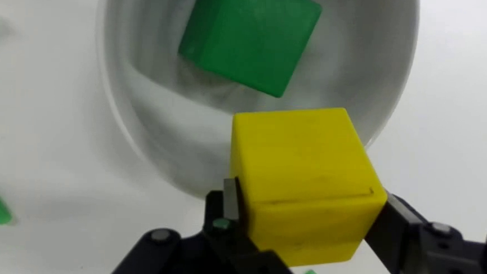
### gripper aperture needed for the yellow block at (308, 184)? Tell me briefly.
Around 5.2 cm across.

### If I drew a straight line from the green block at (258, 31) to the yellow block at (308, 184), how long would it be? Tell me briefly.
8.4 cm or so.

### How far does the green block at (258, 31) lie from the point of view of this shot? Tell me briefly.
Maybe 18.4 cm.

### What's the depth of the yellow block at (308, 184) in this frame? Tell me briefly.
Close to 14.3 cm.

